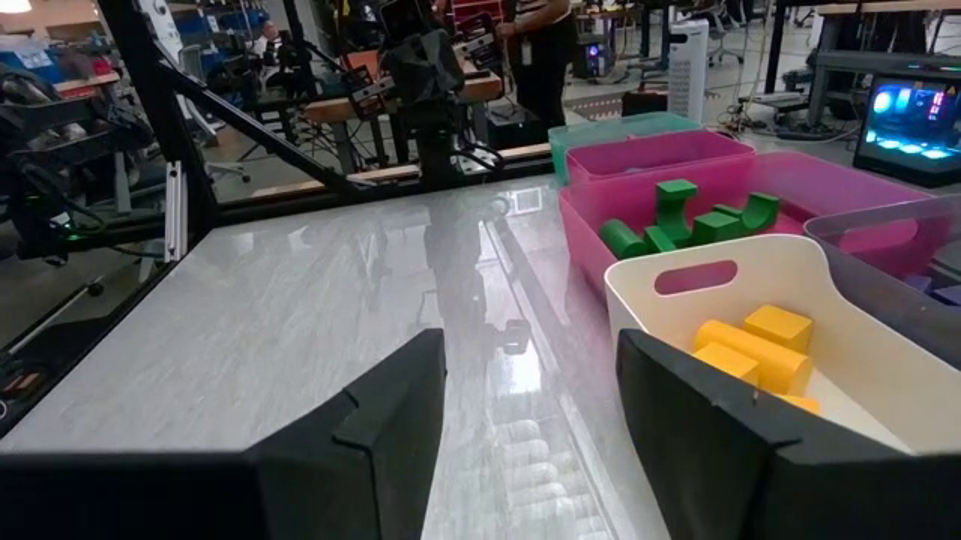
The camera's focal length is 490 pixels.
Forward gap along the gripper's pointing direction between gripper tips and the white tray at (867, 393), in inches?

5.2

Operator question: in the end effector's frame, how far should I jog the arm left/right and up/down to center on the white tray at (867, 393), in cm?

20.6 right, 10.3 down

